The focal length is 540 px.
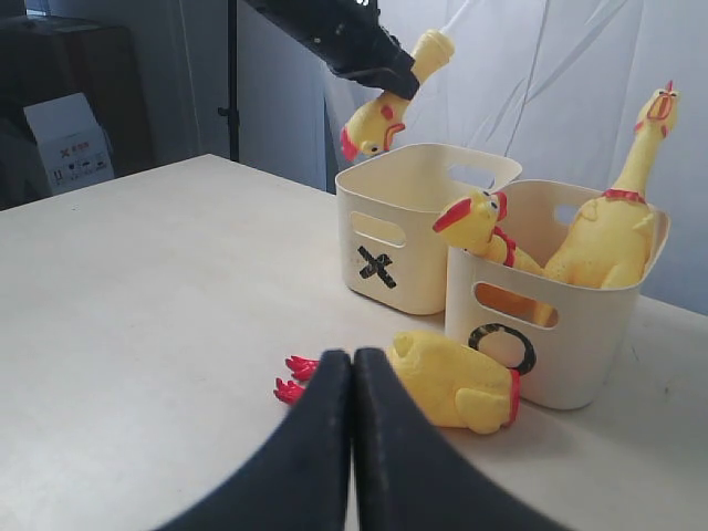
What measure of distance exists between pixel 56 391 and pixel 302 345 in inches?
9.71

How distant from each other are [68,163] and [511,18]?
141.7 centimetres

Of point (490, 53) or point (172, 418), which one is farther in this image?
point (490, 53)

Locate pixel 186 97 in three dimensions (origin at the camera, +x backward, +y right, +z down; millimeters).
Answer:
(-1745, -528, -459)

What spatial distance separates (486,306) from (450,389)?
0.087 metres

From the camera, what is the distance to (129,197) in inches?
38.88

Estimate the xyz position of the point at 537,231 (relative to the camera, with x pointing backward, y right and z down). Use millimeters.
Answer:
(-703, 238, -13)

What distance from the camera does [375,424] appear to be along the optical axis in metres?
0.085

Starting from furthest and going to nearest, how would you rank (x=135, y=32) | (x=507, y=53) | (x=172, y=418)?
(x=135, y=32) → (x=507, y=53) → (x=172, y=418)

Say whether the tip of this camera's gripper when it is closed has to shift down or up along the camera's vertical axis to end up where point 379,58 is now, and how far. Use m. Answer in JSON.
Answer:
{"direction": "up", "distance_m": 0.198}

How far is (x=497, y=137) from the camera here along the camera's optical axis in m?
0.938

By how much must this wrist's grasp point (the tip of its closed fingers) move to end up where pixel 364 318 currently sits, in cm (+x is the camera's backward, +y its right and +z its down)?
(-54.0, 1.3, 5.9)

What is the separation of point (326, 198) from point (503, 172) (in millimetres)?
349

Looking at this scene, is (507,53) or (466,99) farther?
(466,99)

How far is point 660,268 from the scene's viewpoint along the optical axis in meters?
0.833

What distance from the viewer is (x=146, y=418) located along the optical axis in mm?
511

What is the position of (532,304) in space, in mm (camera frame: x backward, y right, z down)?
(-501, 165, 58)

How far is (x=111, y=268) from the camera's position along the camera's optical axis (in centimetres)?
75.9

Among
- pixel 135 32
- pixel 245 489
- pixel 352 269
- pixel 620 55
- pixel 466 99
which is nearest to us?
pixel 245 489

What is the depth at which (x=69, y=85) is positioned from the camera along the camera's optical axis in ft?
5.483

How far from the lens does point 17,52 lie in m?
1.578

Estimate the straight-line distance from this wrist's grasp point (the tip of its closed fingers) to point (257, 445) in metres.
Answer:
0.401

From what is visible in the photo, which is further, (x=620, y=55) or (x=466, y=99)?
(x=466, y=99)

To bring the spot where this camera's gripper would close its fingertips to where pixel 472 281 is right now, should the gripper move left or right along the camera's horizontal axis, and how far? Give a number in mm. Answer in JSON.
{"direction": "right", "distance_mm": 112}

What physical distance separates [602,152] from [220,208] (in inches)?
24.50

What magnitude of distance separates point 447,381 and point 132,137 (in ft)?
5.629

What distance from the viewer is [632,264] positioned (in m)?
0.527
